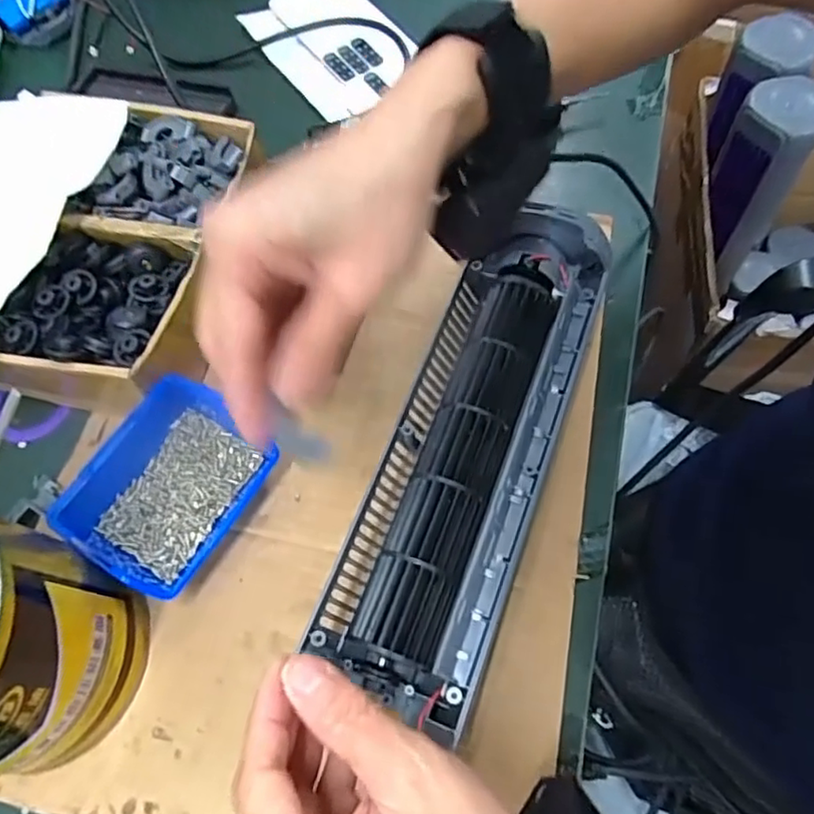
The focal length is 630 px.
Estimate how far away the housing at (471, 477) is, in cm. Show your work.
Endpoints: (588, 216), (379, 700)
Physical size ~ 29.0 cm
Size in the image = sqrt((588 - 379)**2 + (700 - 216)**2) = 527 px
Distance = focal length * physical size / size in the image = 630 * 29.0 / 527 = 34.7 cm
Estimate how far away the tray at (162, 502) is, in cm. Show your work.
Endpoints: (221, 395), (85, 557)
Physical size ~ 12.6 cm
Size in the image = sqrt((221 - 85)**2 + (557 - 395)**2) = 212 px
Distance = focal length * physical size / size in the image = 630 * 12.6 / 212 = 37.4 cm
